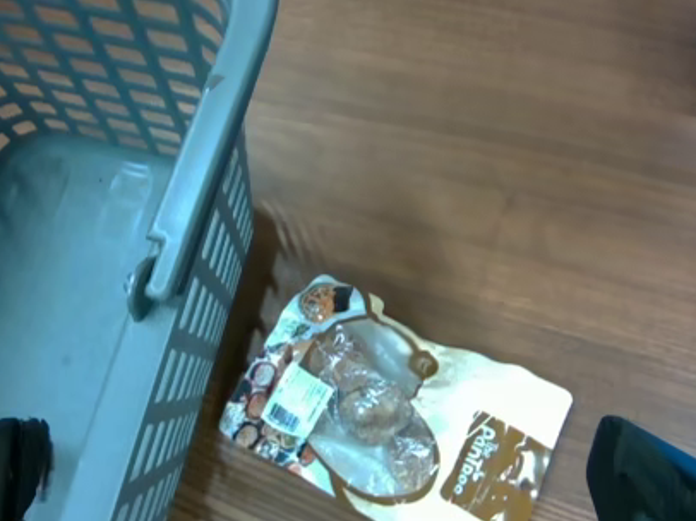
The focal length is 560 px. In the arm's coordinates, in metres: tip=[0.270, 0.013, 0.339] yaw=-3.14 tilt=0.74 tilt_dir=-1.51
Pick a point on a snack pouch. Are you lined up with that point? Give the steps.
Snack pouch: pixel (390, 431)
Spot straight below the gripper: (334, 423)
Error right in the picture ~ 0.041 m
Error up in the picture ~ -0.005 m
Picture right, in the arm's axes = (cos(yaw), sin(yaw)) = (cos(-3.14), sin(-3.14)) = (-1.000, -0.002)
Picture up, in the arm's axes = (-sin(yaw), cos(yaw)) = (0.002, -1.000)
Move = error right * picture right + error up * picture up = 0.041 * (-1.000, -0.002) + (-0.005) * (0.002, -1.000) = (-0.041, 0.005) m
New position = tip + move = (0.270, 0.013) + (-0.041, 0.005) = (0.229, 0.018) m
Length of the move = sqrt((-0.041)**2 + 0.005**2) = 0.041 m
Lined up (within 0.02 m)? 0.041 >= 0.02, so no
